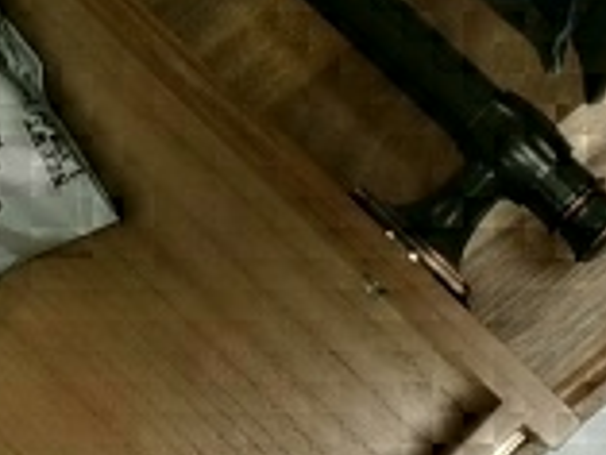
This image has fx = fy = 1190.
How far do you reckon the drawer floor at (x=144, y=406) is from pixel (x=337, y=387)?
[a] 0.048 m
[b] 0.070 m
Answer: b
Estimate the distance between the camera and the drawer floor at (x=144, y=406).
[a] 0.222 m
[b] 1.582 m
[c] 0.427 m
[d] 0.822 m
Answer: c
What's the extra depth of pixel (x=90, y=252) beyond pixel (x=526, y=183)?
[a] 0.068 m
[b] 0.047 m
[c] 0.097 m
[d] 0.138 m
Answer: a
